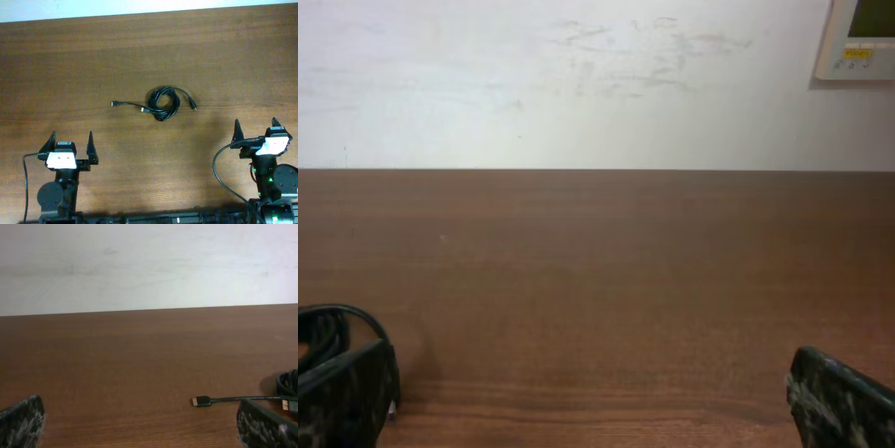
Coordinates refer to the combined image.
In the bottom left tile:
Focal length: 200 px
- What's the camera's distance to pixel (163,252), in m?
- It's about 0.560 meters away.
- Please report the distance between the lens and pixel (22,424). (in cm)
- I'd estimate 7.5 centimeters.
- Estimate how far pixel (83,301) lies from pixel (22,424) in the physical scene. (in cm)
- ~57.5 centimeters
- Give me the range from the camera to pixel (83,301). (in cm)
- 61.3 centimeters from the camera.
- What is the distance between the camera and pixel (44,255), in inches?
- Close to 21.3 inches.
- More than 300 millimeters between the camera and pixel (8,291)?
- Yes.
